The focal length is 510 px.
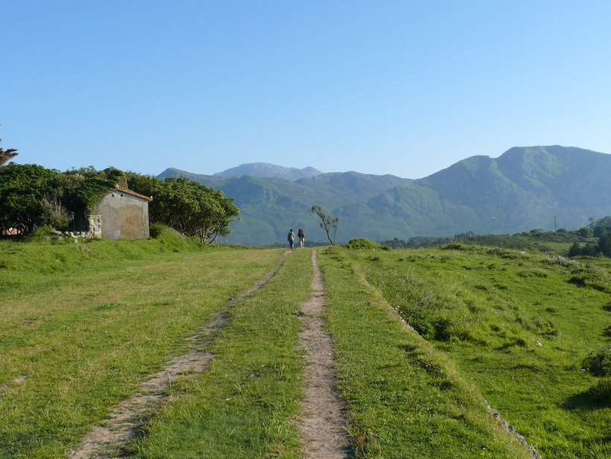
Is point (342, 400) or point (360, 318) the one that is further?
point (360, 318)

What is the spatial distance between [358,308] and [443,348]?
9.82 ft

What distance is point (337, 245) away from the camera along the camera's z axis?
185ft

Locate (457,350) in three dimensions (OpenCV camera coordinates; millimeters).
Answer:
(4555, 3650, 15419)

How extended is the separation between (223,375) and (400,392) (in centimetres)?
338

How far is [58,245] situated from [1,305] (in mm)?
14590

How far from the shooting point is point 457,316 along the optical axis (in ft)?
61.5

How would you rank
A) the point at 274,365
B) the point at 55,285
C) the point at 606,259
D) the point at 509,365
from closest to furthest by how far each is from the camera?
the point at 274,365 < the point at 509,365 < the point at 55,285 < the point at 606,259

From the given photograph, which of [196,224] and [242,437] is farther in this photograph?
[196,224]

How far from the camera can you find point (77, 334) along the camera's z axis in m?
13.5

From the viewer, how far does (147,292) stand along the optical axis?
21316 mm

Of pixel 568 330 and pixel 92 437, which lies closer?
pixel 92 437

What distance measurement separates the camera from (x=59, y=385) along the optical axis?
9.32 m

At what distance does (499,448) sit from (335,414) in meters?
2.44

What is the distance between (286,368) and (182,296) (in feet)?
34.7

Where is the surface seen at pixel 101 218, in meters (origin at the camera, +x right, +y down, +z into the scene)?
(-19.14, -0.99, 47.97)

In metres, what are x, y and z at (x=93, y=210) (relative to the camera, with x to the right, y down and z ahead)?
(-19.44, -1.72, 46.85)

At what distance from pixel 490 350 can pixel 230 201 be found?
65.2 metres

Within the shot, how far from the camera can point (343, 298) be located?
18.9 meters

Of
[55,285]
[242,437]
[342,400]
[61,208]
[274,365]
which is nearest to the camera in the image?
[242,437]

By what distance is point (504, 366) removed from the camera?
1369cm

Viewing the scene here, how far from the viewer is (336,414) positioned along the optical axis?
26.4ft

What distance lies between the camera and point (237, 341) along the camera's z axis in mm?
12656
